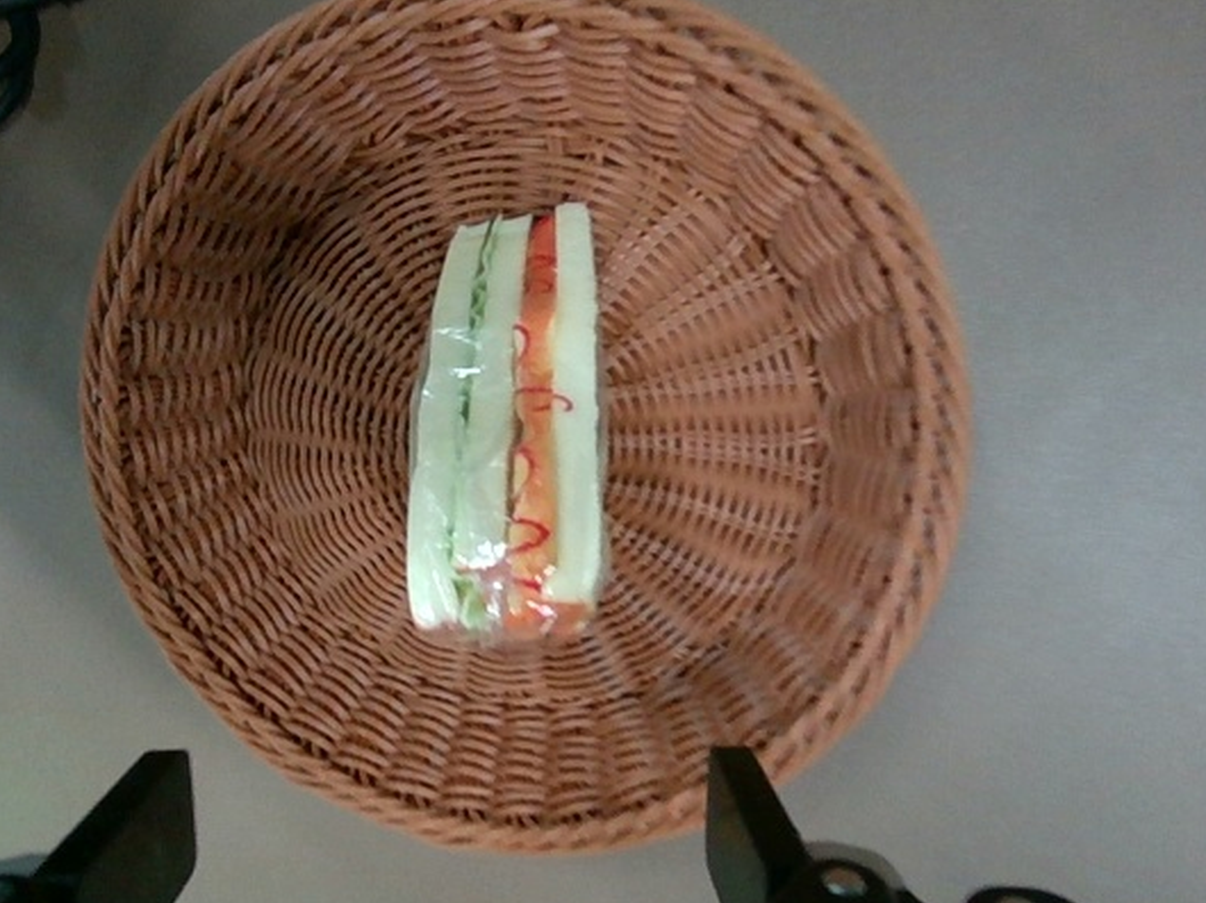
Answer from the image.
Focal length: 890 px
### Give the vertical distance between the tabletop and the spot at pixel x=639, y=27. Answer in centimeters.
5.7 cm

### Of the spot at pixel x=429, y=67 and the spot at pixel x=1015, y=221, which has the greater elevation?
The spot at pixel x=429, y=67

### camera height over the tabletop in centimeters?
32.4 cm

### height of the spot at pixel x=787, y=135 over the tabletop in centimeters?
5.1 cm

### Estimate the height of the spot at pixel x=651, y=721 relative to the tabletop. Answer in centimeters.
2.5 cm

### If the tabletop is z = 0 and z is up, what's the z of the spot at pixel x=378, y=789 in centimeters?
5.5 cm

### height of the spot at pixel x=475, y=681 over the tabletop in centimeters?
1.5 cm

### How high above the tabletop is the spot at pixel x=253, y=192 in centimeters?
3.6 cm

